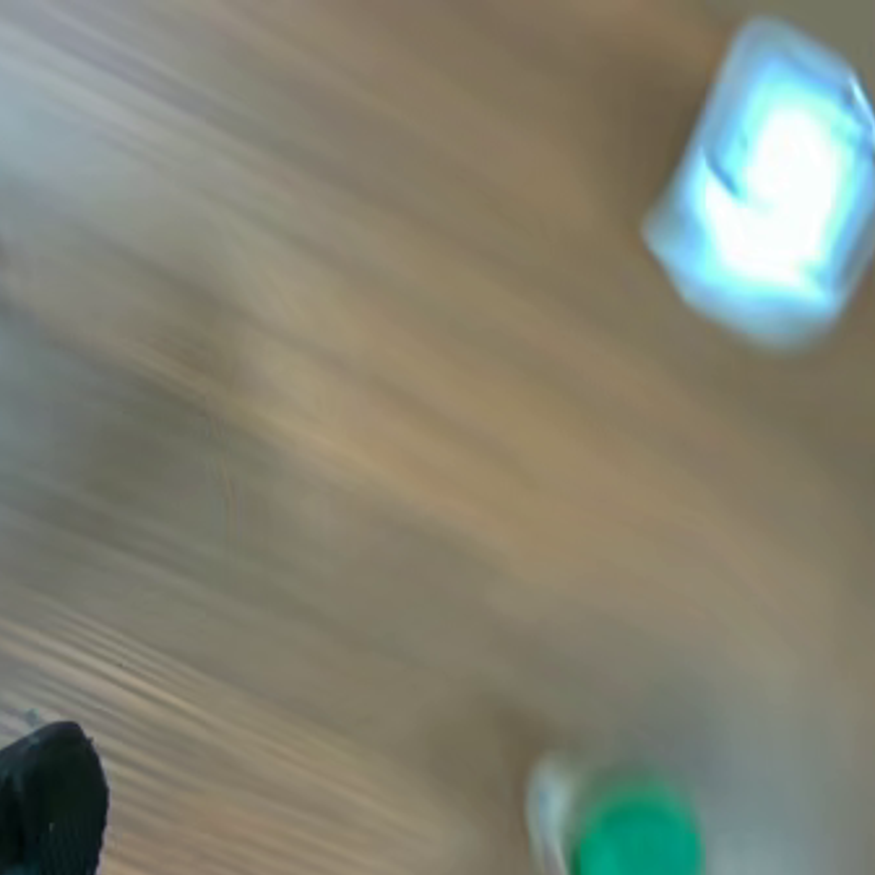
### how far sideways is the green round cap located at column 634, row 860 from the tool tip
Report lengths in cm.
Right: 4.4 centimetres

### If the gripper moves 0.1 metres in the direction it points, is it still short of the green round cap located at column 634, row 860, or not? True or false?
True

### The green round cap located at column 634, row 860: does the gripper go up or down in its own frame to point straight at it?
Down

